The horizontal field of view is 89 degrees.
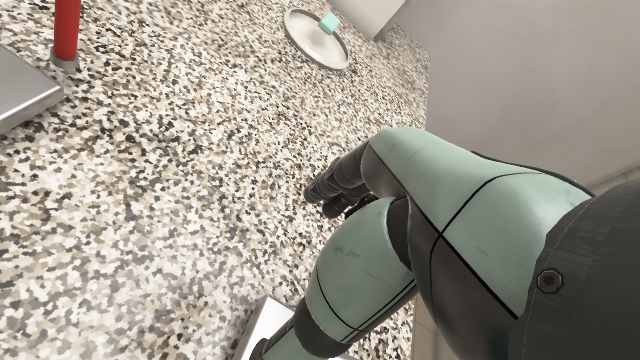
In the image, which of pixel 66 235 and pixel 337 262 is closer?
pixel 337 262

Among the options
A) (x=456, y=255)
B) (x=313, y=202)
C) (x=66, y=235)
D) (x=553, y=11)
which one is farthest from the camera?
(x=553, y=11)

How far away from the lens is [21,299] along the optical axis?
0.689 ft

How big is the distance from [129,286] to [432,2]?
4.289ft

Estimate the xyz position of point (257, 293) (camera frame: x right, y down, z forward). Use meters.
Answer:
(-0.059, 0.107, 0.304)

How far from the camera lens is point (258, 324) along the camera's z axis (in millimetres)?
262

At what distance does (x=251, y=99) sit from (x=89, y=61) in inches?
7.02

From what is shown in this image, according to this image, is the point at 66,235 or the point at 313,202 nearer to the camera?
the point at 313,202

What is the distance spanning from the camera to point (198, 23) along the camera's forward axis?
451 millimetres

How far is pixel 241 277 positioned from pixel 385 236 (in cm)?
24.7

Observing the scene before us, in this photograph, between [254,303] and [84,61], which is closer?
[254,303]

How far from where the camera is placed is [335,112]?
21.29 inches

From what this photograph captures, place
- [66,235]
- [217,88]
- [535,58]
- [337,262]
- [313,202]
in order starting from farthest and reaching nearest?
[535,58] > [217,88] > [66,235] > [313,202] > [337,262]

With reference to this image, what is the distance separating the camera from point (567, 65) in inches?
47.07

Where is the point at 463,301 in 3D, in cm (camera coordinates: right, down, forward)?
(2.7, 2.3, 6.2)

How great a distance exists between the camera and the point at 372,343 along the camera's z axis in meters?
0.351

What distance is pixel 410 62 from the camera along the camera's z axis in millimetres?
888

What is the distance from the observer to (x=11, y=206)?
0.231m

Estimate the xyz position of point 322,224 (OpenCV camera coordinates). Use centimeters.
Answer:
(0.3, 5.4, 39.6)

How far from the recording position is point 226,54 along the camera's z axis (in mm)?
453

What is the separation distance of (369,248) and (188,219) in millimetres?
254

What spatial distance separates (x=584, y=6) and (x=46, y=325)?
151.6cm

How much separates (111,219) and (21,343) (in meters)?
0.095
